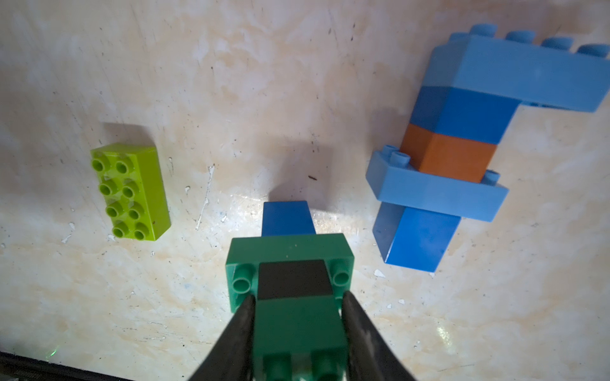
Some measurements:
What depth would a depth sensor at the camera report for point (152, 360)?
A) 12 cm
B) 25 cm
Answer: B
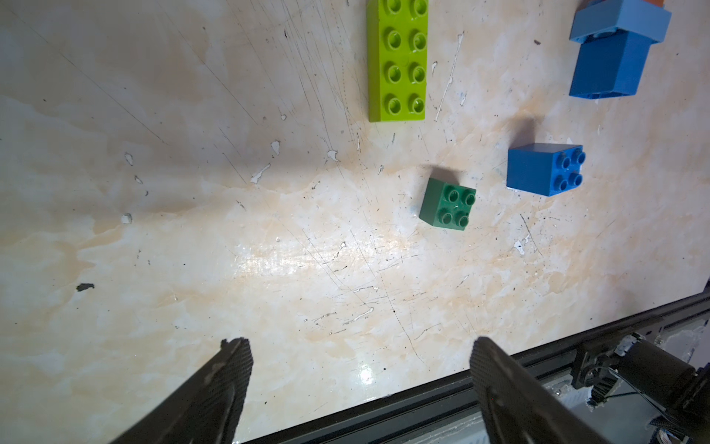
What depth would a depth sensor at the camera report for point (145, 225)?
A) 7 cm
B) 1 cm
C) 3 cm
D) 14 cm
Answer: D
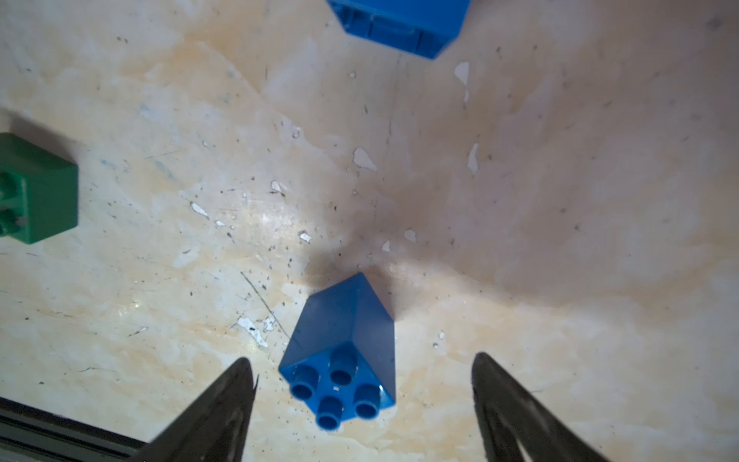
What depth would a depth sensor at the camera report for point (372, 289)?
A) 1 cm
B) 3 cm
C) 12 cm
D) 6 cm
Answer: C
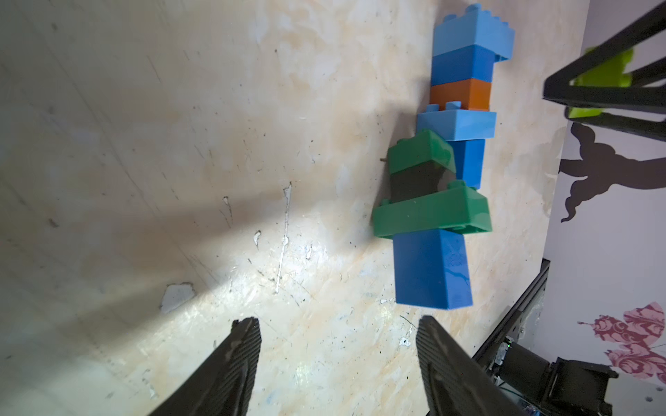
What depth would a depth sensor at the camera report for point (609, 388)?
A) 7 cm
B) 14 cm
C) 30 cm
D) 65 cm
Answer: C
